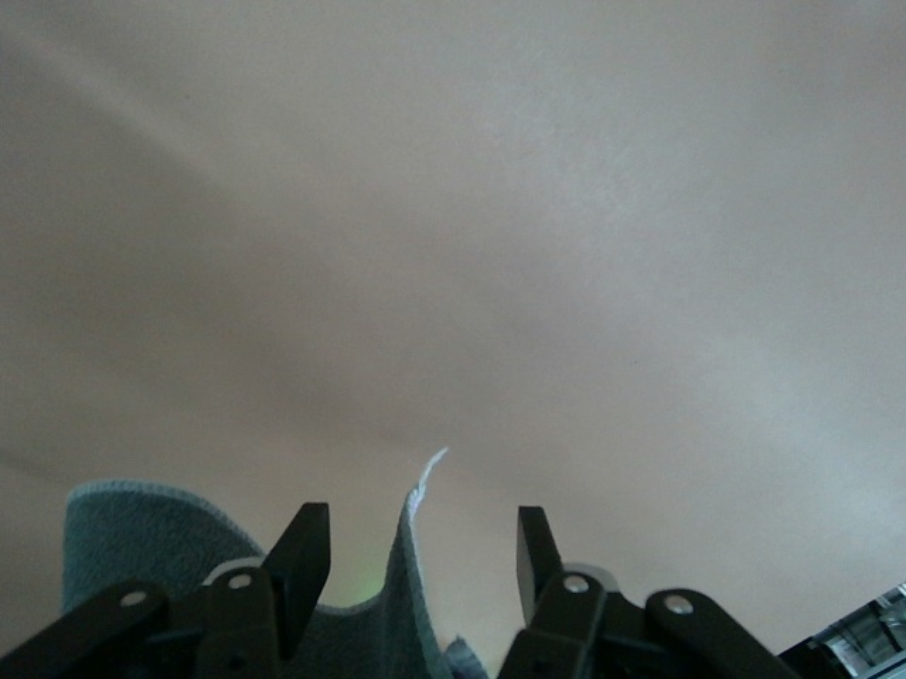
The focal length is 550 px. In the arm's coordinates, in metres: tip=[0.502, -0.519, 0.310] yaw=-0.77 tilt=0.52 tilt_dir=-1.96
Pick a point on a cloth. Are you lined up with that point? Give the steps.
Cloth: at (159, 534)
Going straight down, the gripper lands at: (417, 522)
Offset right in the image ≈ -0.073 m
Offset up in the image ≈ 0.014 m (as if seen from straight overhead; perspective puts the point's pixel below the landing spot)
Image right, in the arm's axes = (cos(yaw), sin(yaw)) = (cos(-0.77), sin(-0.77)) = (0.718, -0.696)
Image up, in the arm's axes = (-sin(yaw), cos(yaw)) = (0.696, 0.718)
Move = offset right · image right + offset up · image up = -0.073 · (0.718, -0.696) + 0.014 · (0.696, 0.718) = (-0.043, 0.061) m
New position = tip + move = (0.502, -0.519) + (-0.043, 0.061) = (0.459, -0.458) m
Length of the move = √((-0.043)² + 0.061²) = 0.075 m
Lined up (within 0.02 m)? 0.075 ≥ 0.02, so no
